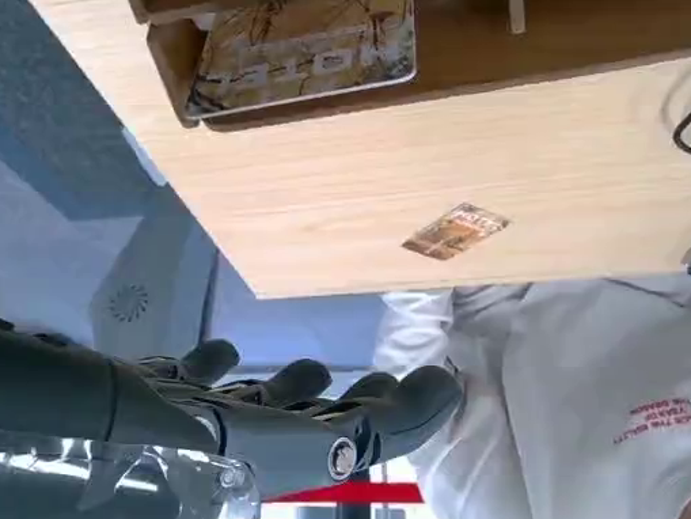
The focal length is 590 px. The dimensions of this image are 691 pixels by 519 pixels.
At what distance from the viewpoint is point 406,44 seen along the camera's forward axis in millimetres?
128

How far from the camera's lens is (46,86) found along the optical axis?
1.38 metres

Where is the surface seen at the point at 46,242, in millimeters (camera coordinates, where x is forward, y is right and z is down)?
(2108, -1118, -63)

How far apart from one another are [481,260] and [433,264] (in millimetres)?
44

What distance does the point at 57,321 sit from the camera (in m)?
2.84

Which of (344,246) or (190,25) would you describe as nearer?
(190,25)

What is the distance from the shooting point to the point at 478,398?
2.850ft

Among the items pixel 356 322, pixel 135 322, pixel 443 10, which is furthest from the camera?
pixel 356 322

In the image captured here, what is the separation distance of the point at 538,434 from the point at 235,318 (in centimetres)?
211.4

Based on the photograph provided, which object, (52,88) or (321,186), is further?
(52,88)

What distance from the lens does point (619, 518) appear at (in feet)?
2.36

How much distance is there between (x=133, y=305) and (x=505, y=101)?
3.627 feet

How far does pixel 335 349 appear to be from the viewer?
3146 millimetres

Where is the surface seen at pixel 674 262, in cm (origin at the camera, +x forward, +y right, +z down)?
(56.6, 30.2, 0.3)

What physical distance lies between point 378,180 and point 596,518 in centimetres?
54.0

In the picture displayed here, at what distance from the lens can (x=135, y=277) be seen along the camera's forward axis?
1.31 meters

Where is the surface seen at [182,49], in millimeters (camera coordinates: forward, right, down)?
(178, -51, -66)

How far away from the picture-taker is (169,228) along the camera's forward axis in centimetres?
136.6

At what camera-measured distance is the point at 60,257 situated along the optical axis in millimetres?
2214

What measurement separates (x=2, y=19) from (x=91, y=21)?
45.21 inches

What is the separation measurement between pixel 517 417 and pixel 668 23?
75.5 centimetres

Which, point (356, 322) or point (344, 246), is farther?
point (356, 322)

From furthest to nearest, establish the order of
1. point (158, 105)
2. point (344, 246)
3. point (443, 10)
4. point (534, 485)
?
point (534, 485) → point (344, 246) → point (158, 105) → point (443, 10)
